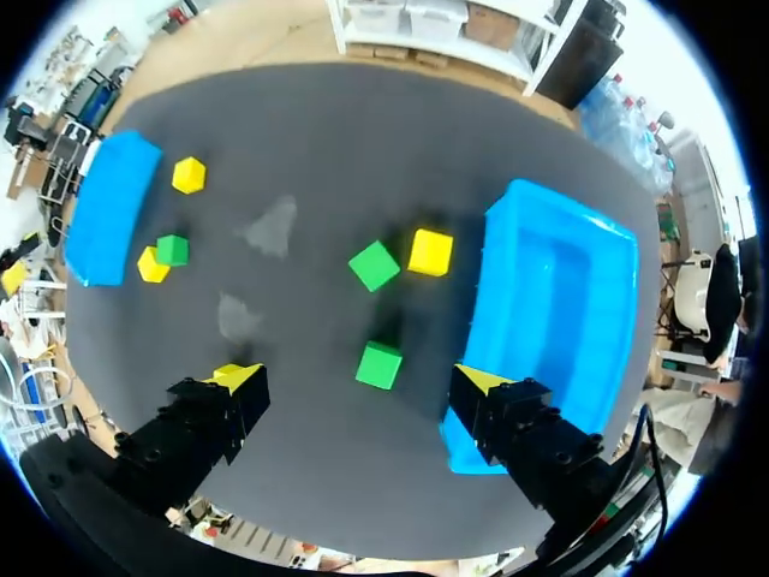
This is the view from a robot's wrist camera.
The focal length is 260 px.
[request] Suppose a detector swapped the horizontal pixel positions of the stray yellow cube at (153, 271) and the green cube at (375, 267), with x growing rightward. Would the x-value it gives the green cube at (375, 267) be too large or too small?
[reply] too small
[request] Which of the two gets the smaller horizontal pixel coordinate, the stray yellow cube at (153, 271) or the green cube at (375, 267)?
[reply] the stray yellow cube
